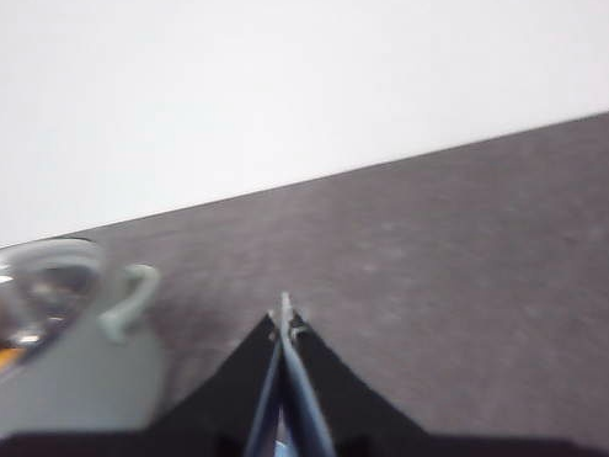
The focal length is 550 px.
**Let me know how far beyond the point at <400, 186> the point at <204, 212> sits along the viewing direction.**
137 millimeters

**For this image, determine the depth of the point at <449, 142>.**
769 millimeters

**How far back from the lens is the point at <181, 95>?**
796 millimeters

